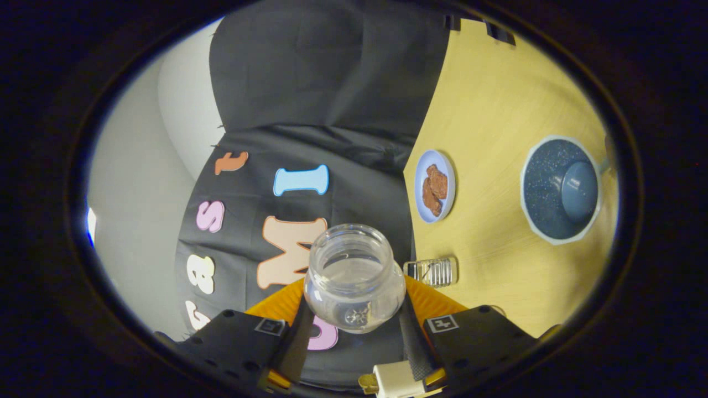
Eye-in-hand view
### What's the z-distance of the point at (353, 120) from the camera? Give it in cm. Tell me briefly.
That's 93.6 cm.

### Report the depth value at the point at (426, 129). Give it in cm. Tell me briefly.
It's 52.7 cm away.

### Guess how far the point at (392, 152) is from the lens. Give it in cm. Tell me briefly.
Maybe 94.4 cm.

